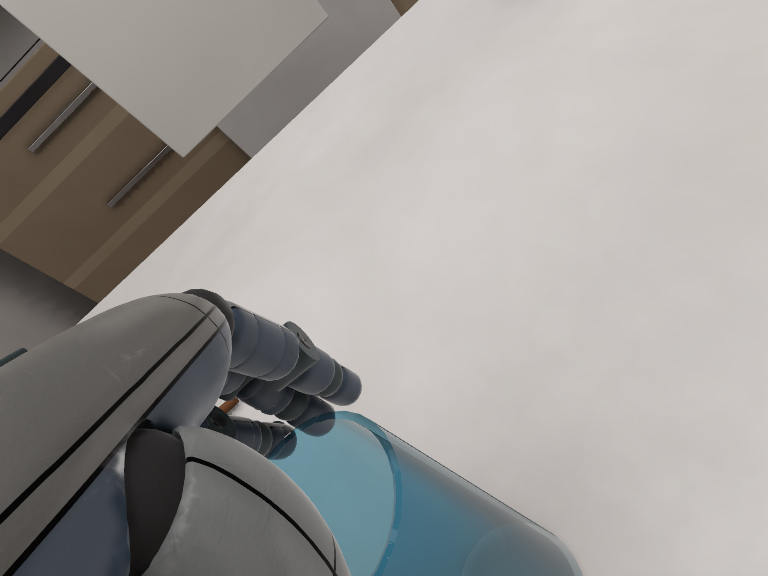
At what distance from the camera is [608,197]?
330mm

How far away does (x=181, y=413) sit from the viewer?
0.090 m

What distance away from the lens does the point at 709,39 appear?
35.0cm

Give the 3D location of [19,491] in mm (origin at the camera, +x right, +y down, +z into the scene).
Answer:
(-39, 22, 58)

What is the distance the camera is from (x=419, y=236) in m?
0.414

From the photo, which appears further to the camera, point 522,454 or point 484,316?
point 484,316

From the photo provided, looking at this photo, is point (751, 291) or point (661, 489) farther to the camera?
point (751, 291)

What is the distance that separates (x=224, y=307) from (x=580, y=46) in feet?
1.302

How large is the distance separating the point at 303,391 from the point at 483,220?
23.9 centimetres

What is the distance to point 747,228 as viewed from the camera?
270mm

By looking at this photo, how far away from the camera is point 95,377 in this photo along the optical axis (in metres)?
0.079

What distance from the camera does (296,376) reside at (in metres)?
0.168

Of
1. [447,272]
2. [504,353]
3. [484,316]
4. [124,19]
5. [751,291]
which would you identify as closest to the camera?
[751,291]

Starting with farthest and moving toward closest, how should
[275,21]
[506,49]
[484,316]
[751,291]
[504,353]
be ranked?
[275,21]
[506,49]
[484,316]
[504,353]
[751,291]

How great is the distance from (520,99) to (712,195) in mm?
185

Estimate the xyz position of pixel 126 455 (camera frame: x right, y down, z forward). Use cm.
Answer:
(-3.5, 2.3, 7.5)

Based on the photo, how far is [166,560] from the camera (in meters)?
0.071

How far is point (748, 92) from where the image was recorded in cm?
31.1

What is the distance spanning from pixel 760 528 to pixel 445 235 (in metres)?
0.251

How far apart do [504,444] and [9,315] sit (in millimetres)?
1946

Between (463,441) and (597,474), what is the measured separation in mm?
73

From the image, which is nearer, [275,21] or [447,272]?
[447,272]

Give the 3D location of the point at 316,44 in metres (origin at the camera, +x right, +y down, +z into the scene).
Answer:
(-0.195, -0.705, 1.580)
